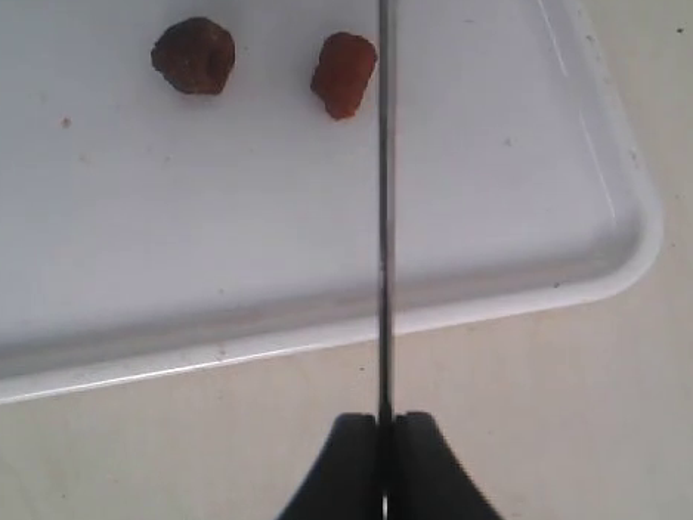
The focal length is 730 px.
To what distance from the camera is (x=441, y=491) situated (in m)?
0.09

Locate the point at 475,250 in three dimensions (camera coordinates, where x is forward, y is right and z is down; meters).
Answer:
(0.228, 0.041, -0.003)

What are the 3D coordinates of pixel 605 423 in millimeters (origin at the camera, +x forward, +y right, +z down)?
(211, 76, 48)

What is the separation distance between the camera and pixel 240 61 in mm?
251

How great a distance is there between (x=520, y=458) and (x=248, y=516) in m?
0.08

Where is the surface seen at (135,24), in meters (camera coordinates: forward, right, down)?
(0.254, -0.072, -0.080)

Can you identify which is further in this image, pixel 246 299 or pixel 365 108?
pixel 365 108

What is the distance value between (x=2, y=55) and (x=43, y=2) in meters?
0.03

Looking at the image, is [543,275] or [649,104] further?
[649,104]

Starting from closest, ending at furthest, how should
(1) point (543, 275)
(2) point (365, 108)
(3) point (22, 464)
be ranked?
(3) point (22, 464) → (1) point (543, 275) → (2) point (365, 108)

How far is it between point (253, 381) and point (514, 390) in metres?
0.08

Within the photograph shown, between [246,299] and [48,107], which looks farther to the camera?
[48,107]

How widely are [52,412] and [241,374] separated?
0.05m

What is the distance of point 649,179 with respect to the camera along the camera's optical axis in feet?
0.77

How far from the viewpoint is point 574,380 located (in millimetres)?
215

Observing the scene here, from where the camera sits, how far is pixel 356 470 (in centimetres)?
9.5

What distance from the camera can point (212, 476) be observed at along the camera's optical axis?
200 millimetres

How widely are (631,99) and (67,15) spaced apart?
0.20m

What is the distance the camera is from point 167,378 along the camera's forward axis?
20.9 centimetres

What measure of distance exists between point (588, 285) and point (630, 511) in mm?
65

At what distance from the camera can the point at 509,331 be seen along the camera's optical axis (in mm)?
220

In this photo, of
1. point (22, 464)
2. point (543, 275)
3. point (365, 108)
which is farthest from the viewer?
point (365, 108)

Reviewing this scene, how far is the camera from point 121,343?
21.1 centimetres
